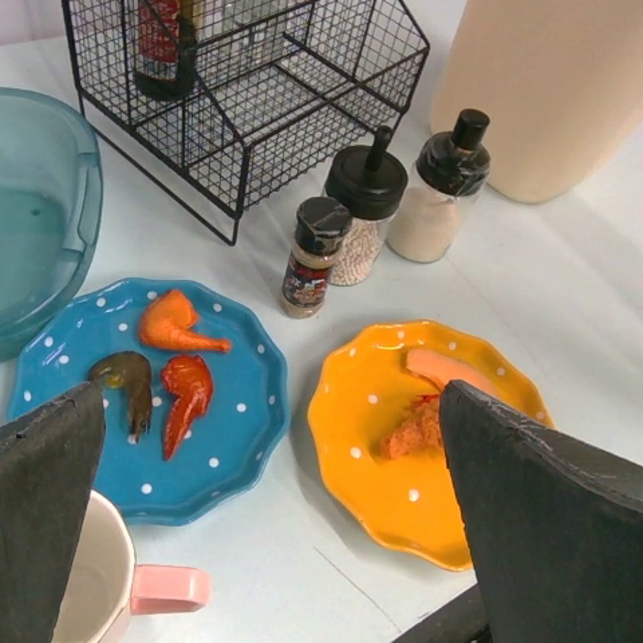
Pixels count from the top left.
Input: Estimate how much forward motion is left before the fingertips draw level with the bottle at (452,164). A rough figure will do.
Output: That'd be 13 inches.
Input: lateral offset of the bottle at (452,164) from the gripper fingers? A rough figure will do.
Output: Roughly 6 inches right.
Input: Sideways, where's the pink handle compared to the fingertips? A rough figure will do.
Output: 2 inches left, roughly.
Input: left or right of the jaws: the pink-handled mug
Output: From what I can see, left.
